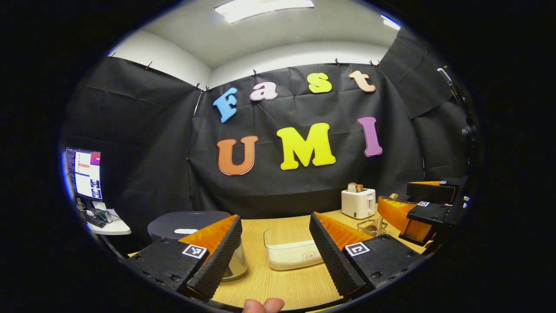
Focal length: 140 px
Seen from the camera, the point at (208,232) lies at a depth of 9.6 centimetres.
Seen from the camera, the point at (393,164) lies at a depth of 61.2 centimetres.
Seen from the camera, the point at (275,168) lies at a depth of 79.5 centimetres.
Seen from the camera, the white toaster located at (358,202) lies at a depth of 50.7 centimetres.
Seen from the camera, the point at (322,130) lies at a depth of 74.8 centimetres.
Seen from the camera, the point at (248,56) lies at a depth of 134.1 centimetres.
